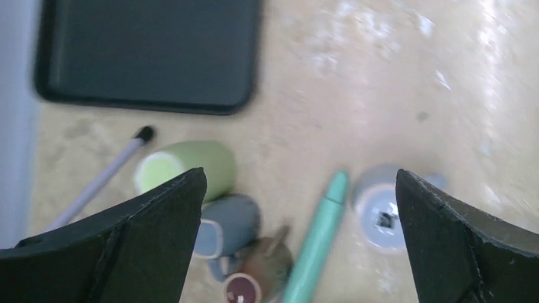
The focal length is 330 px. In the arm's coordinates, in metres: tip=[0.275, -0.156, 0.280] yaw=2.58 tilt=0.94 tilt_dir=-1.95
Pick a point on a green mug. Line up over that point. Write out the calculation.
Green mug: at (187, 155)
Spot straight below the gripper: (360, 161)
Gap right in the image: about -0.177 m
Gap up in the image: about 0.006 m
Image right, in the arm's axes = (cos(yaw), sin(yaw)) = (cos(2.58), sin(2.58)) = (-0.846, 0.533)
Image up, in the arm's axes = (-sin(yaw), cos(yaw)) = (-0.533, -0.846)
Move = gap right * image right + gap up * image up = -0.177 * (-0.846, 0.533) + 0.006 * (-0.533, -0.846) = (0.147, -0.099) m
Target = tip + move = (0.275, -0.156) + (0.147, -0.099) = (0.422, -0.255) m
Length of the move = sqrt(0.147^2 + (-0.099)^2) = 0.177 m
Lined up already (within 0.02 m)? 0.177 >= 0.02, so no
